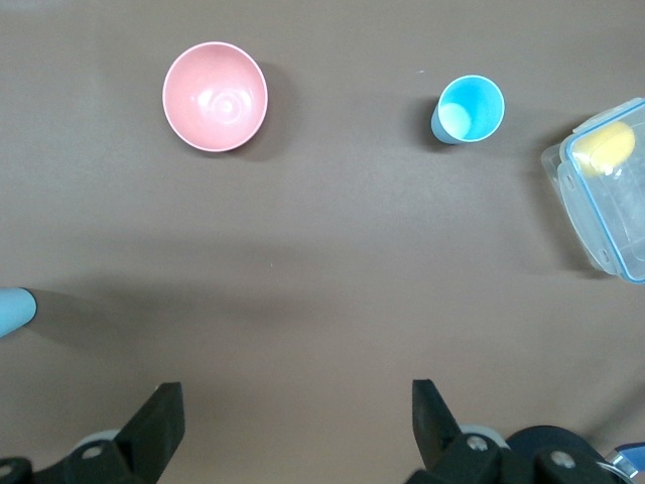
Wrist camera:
Q: Locate the table and estimate the distance from the camera (millimetres).
A: (294, 398), 576 mm
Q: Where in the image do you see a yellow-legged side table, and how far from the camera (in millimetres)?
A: Yellow-legged side table not found.
Q: Give me the range from the camera to the point at (47, 285). Measure in millimetres.
A: About 574 mm.
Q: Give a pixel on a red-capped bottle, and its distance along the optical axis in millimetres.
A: Can't see any red-capped bottle.
Q: Is it more than 700 mm from the camera to the point at (535, 333)?
A: No.
